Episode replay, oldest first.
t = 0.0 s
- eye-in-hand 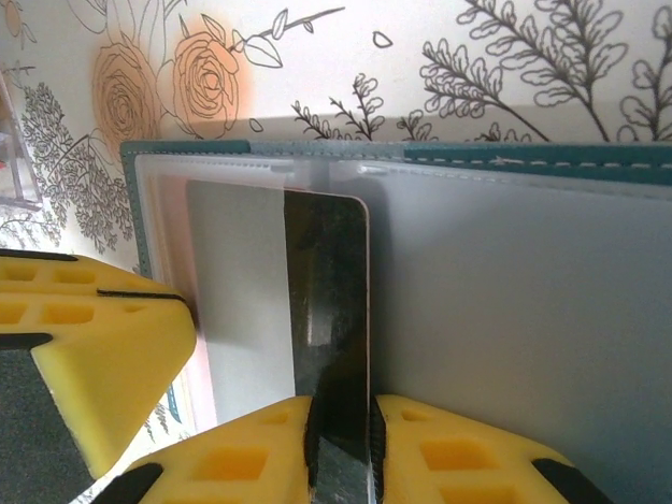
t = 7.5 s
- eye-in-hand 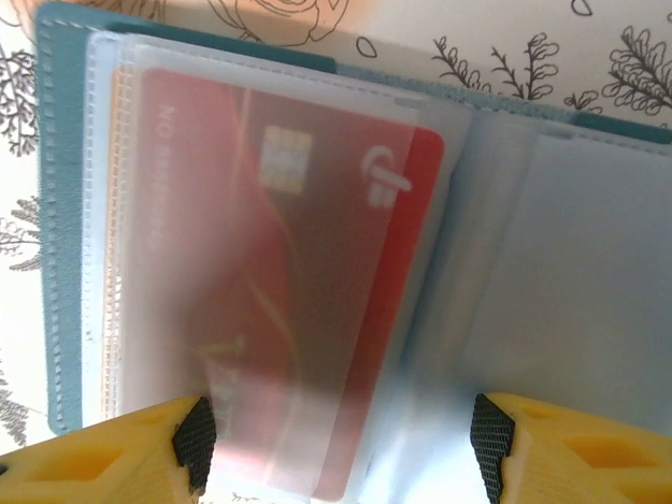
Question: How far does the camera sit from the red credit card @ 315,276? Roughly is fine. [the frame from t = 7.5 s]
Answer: The red credit card @ 315,276 sits about 83 millimeters away.

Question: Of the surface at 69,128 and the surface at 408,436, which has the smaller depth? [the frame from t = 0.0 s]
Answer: Closer: the surface at 408,436

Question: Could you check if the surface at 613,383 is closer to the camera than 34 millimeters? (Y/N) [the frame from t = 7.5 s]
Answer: N.

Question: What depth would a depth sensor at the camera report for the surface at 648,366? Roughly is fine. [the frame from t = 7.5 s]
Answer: 83 millimeters.

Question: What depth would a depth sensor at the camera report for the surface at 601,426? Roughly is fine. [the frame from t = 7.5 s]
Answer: That's 71 millimeters.

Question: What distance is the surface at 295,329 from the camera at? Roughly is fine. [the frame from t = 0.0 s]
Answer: 100 millimeters from the camera.

